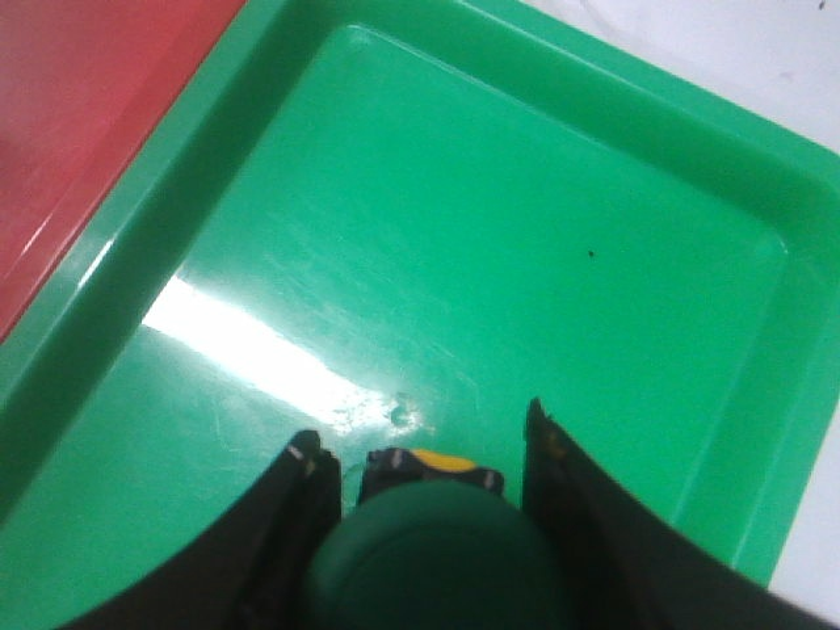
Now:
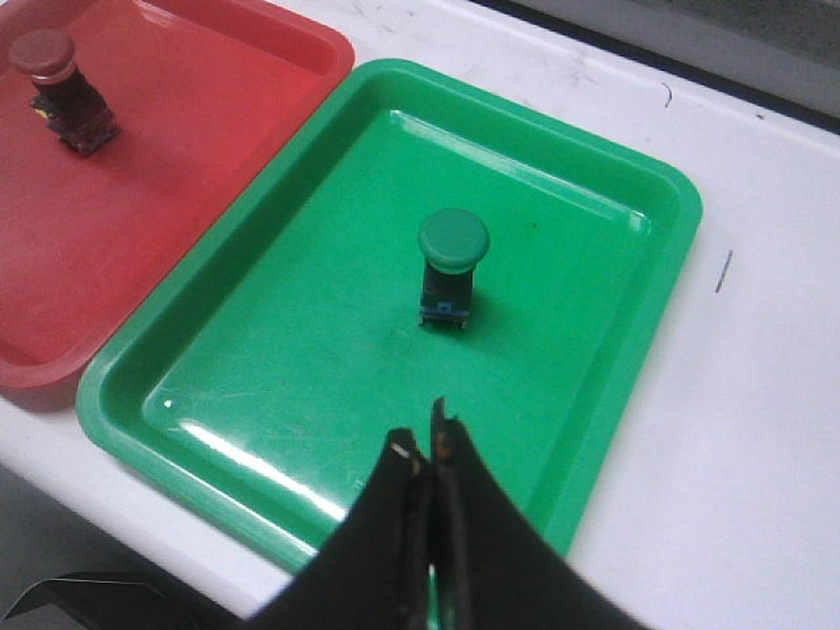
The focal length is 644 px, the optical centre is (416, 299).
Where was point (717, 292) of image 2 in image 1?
out of view
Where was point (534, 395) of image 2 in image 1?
hidden
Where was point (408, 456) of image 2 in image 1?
on the gripper
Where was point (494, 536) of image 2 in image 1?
on the gripper
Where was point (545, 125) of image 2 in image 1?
[620, 70]
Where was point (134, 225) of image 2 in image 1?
out of view
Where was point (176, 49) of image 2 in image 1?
out of view
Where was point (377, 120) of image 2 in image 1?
[331, 39]
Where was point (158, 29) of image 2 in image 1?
out of view
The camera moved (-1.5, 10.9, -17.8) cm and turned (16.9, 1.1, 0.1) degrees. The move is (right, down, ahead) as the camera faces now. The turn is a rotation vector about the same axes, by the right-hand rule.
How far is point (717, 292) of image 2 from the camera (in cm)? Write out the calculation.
Match in image 1: out of view, so can't triangulate
Estimated depth ≈ 42.0 cm
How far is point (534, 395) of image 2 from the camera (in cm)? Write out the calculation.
Match in image 1: hidden, so can't triangulate
Estimated depth ≈ 37.5 cm
